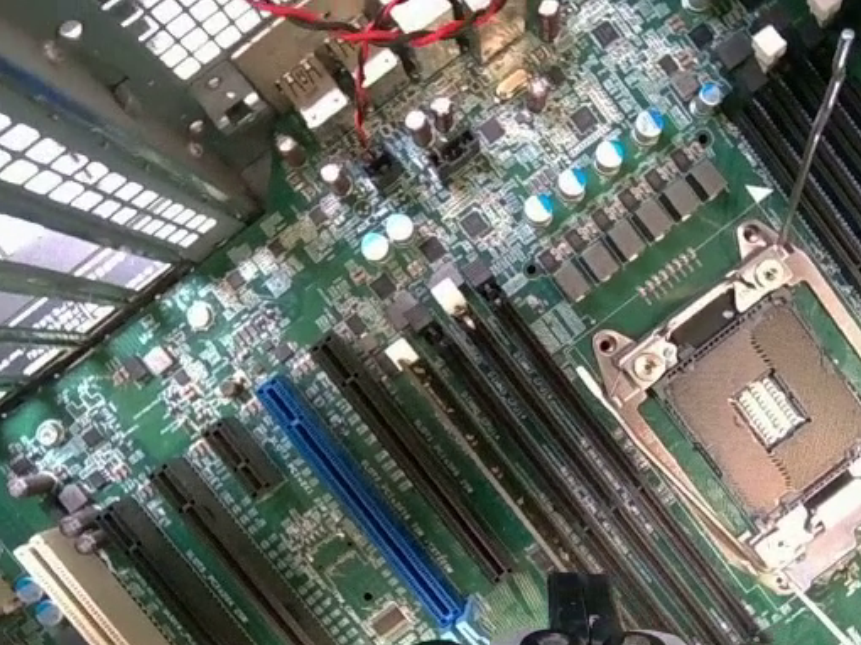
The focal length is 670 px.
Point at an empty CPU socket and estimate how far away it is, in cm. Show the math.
Position in the image: (775, 417)
Edges: (715, 337), (826, 484)
Apparent size = sqrt((826 - 715)^2 + (484 - 337)^2) = 184 px
True size: about 5.8 cm
Distance = focal length * true size / apparent size = 670 * 5.8 / 184 = 21.1 cm
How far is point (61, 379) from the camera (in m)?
0.202
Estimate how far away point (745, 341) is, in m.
0.205
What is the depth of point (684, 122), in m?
0.203
